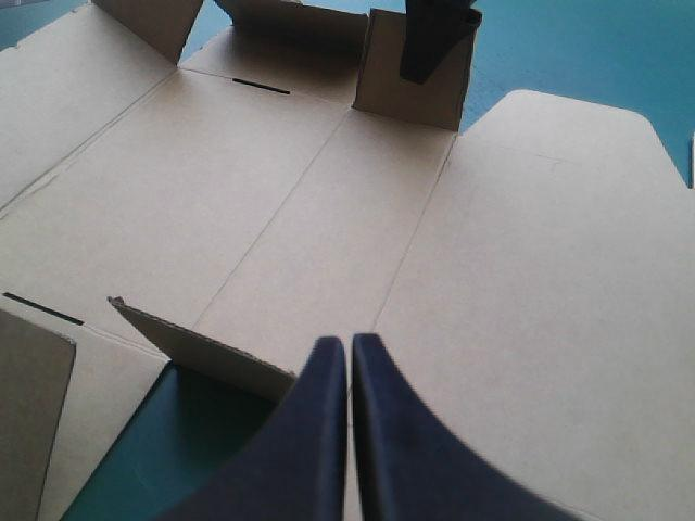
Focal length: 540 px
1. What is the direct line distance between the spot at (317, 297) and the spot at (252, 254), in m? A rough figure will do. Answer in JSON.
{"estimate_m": 0.06}
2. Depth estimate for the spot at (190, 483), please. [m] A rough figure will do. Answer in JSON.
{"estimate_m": 0.26}
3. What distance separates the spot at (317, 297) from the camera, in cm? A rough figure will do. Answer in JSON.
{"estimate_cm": 34}
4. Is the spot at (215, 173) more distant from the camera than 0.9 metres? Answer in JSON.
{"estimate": false}
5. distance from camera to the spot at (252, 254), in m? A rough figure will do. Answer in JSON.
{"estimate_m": 0.36}
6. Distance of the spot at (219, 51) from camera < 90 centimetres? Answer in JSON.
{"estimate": true}
